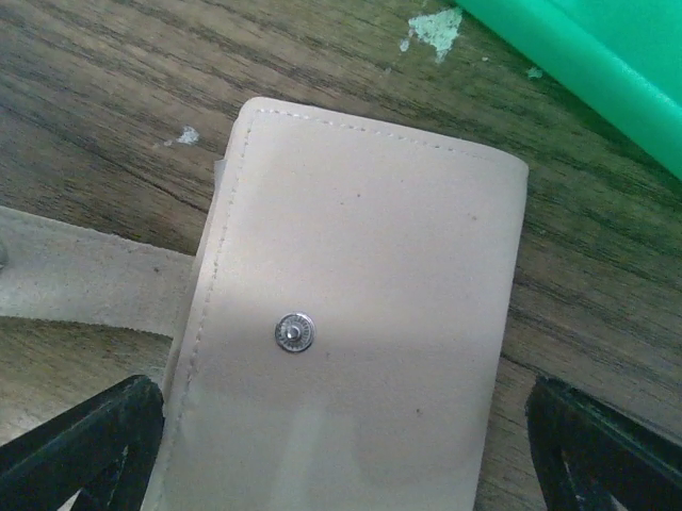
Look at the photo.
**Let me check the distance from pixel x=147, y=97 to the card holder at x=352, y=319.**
0.08 m.

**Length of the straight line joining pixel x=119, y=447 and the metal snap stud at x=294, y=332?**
0.04 m.

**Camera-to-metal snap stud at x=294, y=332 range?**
0.09 m.

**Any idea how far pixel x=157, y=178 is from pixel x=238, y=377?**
0.06 m.

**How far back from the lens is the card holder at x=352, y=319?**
0.09 m.

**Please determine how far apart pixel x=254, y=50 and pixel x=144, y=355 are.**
0.09 m.

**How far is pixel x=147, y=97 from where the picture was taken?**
0.12 m.

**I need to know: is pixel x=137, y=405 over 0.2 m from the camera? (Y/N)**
N.

